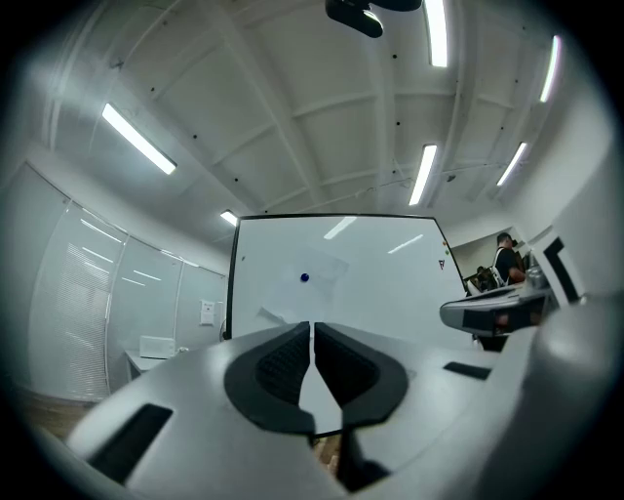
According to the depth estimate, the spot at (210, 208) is 2.95 m from the camera.
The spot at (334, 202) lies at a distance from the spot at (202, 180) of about 3.04 m.
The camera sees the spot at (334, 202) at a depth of 3.68 m.
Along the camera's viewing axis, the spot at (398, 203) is 3.71 m out.
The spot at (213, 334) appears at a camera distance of 2.63 m.
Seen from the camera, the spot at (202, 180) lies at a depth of 2.29 m.
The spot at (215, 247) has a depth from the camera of 3.48 m.
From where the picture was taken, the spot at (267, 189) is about 3.13 m away.
